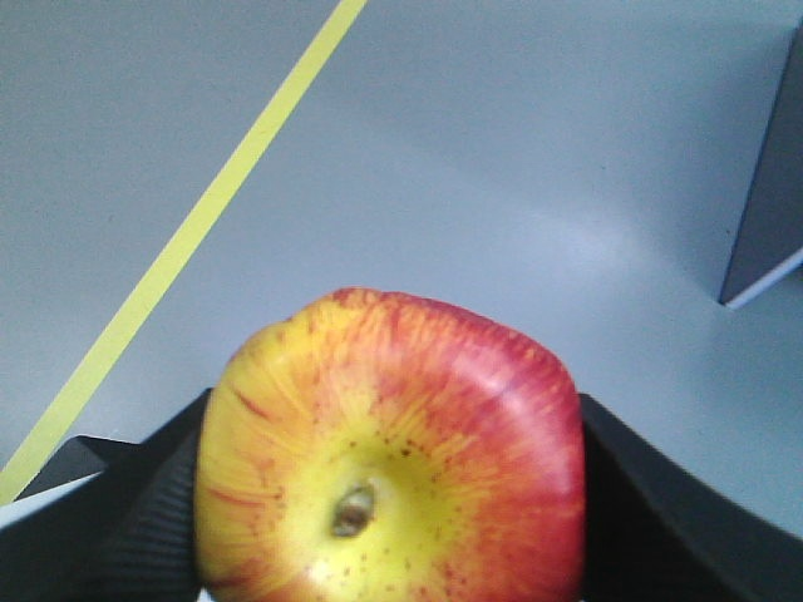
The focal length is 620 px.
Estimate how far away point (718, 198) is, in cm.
129.7
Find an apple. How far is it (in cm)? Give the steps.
Location: (392, 445)
Edge pixels: (200, 445), (581, 445)
Span in pixels = 581 - 200 = 381 px
Physical span ~ 5.9 cm
Depth = focal length * physical span / span in pixels = 620 * 5.9 / 381 = 9.6 cm
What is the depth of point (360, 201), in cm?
129.3
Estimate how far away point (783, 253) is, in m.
1.027
